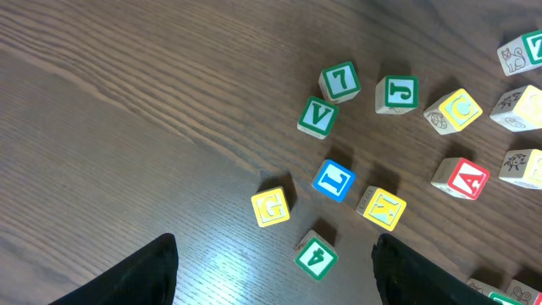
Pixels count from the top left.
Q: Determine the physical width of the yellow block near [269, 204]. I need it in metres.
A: 0.03 m
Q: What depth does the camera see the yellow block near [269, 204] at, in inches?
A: 10 in
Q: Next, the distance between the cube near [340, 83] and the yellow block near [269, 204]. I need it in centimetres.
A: 13 cm
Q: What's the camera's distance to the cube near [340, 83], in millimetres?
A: 257 mm
